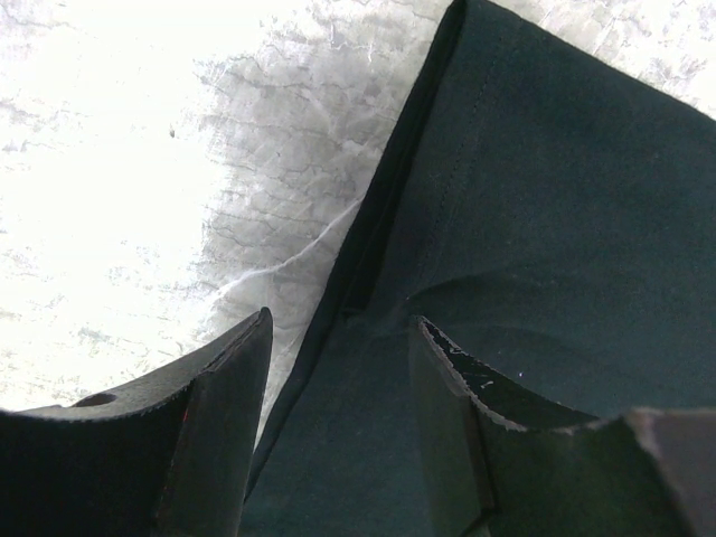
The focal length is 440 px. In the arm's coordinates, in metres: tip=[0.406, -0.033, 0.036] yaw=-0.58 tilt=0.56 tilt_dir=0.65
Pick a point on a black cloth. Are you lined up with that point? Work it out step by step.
Black cloth: at (540, 201)
Where the gripper would land: (329, 296)
Error right in the picture ≈ 0.081 m
Error up in the picture ≈ 0.037 m
Picture right, in the arm's axes = (cos(yaw), sin(yaw)) = (cos(-0.58), sin(-0.58)) = (0.836, -0.548)
Picture up, in the arm's axes = (-sin(yaw), cos(yaw)) = (0.548, 0.836)
Move = error right × picture right + error up × picture up = 0.081 × (0.836, -0.548) + 0.037 × (0.548, 0.836) = (0.088, -0.013) m
New position = tip + move = (0.406, -0.033) + (0.088, -0.013) = (0.494, -0.046) m
Distance to move = √(0.088² + (-0.013)²) = 0.089 m
Lined up (within 0.02 m)? 0.089 ≥ 0.02, so no
